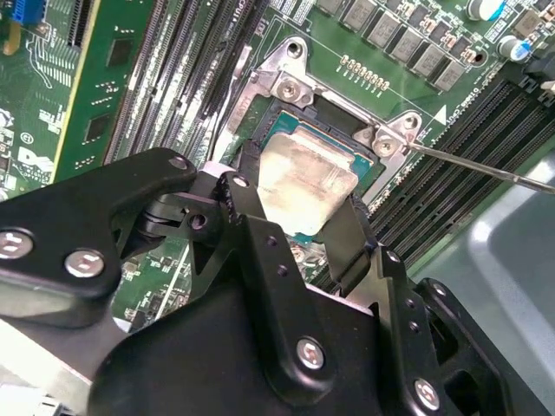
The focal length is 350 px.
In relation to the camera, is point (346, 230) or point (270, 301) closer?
point (270, 301)

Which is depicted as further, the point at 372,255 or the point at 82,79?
the point at 372,255

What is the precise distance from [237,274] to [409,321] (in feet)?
0.149

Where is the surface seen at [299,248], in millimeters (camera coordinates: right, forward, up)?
(12, 173, -21)

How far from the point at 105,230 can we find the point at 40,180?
0.120 m

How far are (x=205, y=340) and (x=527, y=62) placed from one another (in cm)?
14.1

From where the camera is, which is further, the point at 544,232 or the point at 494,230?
the point at 494,230

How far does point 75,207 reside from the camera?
0.069m

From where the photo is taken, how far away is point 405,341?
78 millimetres

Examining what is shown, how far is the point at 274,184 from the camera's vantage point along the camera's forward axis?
0.145 metres

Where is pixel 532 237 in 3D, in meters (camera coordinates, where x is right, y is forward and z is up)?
(0.110, 0.145, -0.013)

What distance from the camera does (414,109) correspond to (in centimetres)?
13.8

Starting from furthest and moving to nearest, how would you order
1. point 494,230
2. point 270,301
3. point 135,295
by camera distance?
point 135,295 → point 494,230 → point 270,301

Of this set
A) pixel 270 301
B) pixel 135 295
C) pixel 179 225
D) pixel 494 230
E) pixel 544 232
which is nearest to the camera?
pixel 270 301

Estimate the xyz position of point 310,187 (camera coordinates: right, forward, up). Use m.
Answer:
(0.015, 0.146, 0.008)

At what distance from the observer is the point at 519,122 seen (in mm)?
139

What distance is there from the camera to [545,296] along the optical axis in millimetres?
130

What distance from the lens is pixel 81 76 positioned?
0.330 ft

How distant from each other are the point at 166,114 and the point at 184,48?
27 mm

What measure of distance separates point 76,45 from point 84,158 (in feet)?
0.129

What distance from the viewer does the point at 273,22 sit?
0.121 metres

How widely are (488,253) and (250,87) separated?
13.1 centimetres

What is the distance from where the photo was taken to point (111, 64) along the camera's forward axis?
11.0 centimetres
